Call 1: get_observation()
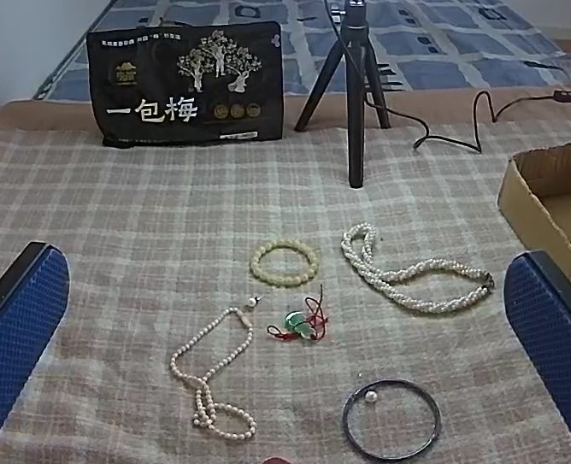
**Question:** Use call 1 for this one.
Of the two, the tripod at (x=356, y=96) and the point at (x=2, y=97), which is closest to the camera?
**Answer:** Should be the tripod at (x=356, y=96).

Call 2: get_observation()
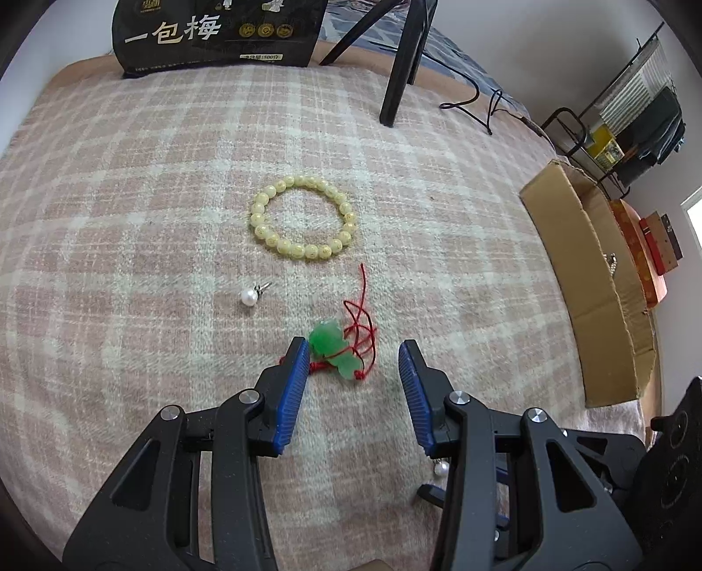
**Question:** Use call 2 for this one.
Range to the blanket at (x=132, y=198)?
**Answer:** Maybe 11.7cm.

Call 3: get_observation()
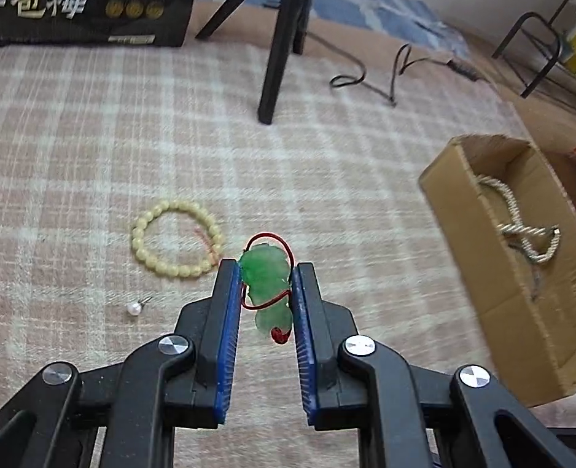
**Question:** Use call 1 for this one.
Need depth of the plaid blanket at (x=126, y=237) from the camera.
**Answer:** About 50.2cm.

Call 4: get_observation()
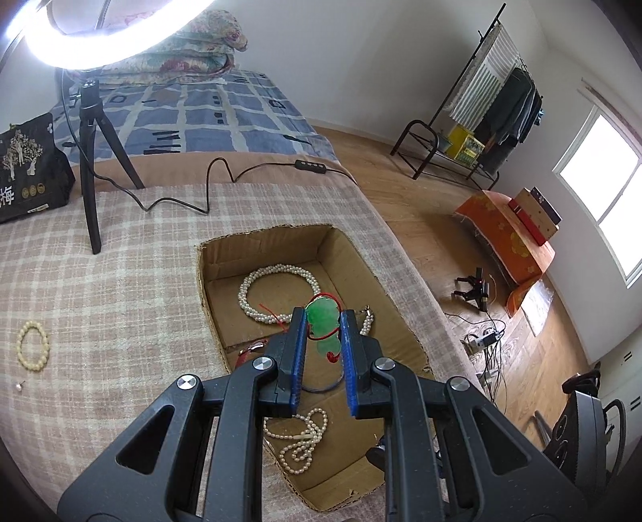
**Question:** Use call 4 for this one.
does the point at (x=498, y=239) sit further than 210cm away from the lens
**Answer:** Nope.

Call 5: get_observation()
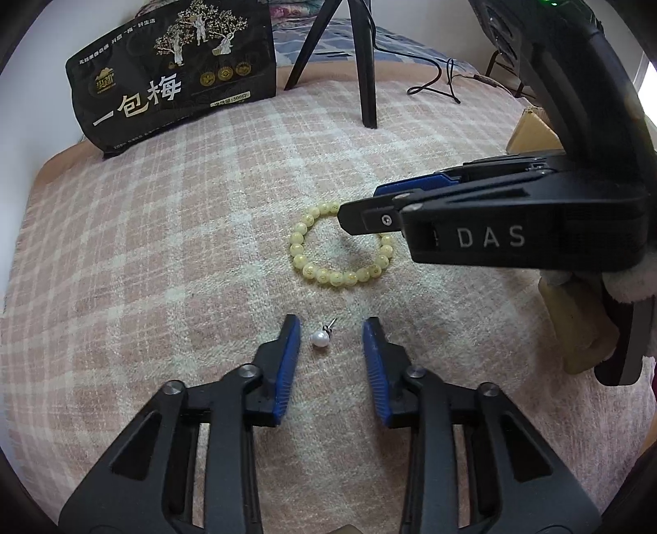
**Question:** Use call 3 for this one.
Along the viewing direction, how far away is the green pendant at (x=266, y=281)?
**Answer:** 11.9cm or so.

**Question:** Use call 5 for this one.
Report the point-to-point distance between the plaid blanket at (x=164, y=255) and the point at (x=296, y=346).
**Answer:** The distance is about 10.1cm.

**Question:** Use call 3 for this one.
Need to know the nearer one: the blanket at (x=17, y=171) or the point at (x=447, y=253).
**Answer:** I'd say the blanket at (x=17, y=171).

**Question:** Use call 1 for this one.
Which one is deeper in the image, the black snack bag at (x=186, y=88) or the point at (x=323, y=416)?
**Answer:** Probably the black snack bag at (x=186, y=88).

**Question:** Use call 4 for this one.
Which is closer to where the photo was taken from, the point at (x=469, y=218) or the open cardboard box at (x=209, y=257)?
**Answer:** The open cardboard box at (x=209, y=257), I think.

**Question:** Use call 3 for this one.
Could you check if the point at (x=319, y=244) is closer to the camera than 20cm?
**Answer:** Nope.

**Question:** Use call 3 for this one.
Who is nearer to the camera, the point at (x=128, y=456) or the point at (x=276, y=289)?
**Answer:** The point at (x=128, y=456) is in front.

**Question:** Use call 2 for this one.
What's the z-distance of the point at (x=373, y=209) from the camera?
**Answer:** Depth: 16.8cm.

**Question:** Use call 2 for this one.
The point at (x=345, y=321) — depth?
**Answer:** Its depth is about 13.4cm.

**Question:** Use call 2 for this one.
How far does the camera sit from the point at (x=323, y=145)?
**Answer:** It's 18.0cm away.

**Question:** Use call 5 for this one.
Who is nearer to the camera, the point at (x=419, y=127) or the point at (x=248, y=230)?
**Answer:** The point at (x=248, y=230) is closest.

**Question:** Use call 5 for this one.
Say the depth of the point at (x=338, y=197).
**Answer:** Looks like 16.4cm.

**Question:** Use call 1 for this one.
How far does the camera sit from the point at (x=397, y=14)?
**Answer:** Around 106.2cm.

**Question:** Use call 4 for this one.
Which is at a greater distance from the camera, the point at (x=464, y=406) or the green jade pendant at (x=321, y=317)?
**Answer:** It would be the green jade pendant at (x=321, y=317).

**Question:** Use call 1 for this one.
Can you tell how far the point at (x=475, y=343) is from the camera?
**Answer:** 40.9cm, roughly.

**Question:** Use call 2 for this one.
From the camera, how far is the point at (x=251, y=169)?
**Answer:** It's roughly 15.2cm from the lens.

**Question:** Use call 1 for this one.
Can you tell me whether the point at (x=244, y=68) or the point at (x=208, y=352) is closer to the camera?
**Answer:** That's the point at (x=208, y=352).

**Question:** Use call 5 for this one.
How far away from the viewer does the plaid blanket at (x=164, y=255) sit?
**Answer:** Around 13.5cm.

